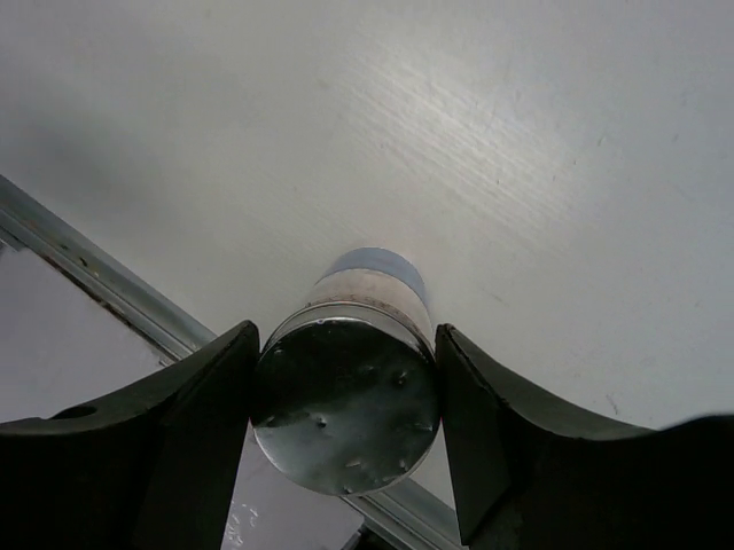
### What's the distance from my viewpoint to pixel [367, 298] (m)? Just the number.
0.144

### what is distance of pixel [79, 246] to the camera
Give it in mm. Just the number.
369

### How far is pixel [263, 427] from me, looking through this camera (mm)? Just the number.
131

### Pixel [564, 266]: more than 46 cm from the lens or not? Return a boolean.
false

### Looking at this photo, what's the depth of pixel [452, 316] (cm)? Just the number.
33.6

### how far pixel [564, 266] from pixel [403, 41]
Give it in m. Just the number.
0.197

